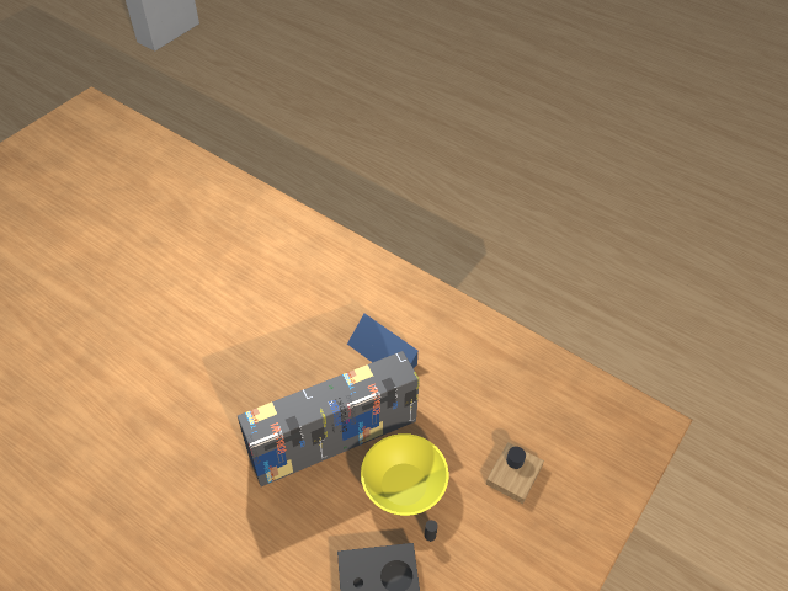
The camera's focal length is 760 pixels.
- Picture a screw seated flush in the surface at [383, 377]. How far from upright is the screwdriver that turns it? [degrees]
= 0
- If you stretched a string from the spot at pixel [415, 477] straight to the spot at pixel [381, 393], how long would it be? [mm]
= 131
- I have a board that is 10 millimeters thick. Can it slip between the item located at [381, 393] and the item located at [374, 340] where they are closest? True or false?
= True.
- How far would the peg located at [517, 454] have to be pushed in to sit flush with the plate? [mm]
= 18
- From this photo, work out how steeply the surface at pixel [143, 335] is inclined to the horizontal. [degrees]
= 0
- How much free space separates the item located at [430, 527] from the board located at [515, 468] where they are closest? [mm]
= 94
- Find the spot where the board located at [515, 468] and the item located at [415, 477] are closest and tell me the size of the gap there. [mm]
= 55
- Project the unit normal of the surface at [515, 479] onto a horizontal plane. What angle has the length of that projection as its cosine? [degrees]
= 90
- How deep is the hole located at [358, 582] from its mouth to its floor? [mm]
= 7
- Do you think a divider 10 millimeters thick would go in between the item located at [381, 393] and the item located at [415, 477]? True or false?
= True.
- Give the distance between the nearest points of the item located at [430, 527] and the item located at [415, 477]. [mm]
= 12
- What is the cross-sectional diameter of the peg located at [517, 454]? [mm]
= 23
